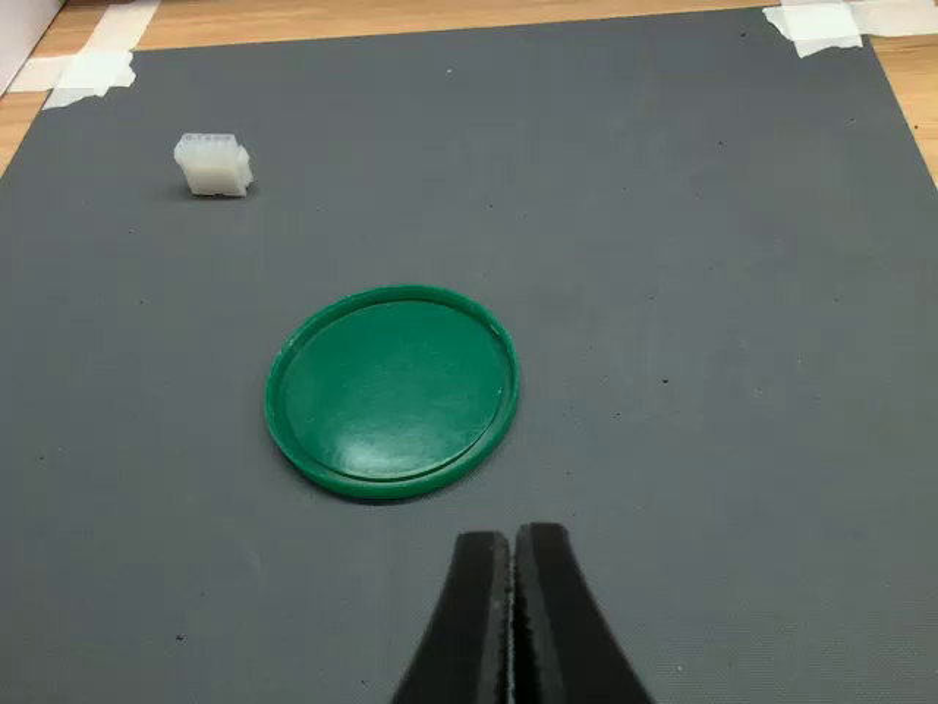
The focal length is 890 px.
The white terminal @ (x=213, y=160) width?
Around 28 mm
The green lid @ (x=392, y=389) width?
Around 86 mm
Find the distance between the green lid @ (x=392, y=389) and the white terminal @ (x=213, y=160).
Around 142 mm
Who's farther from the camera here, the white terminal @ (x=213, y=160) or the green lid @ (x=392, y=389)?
The white terminal
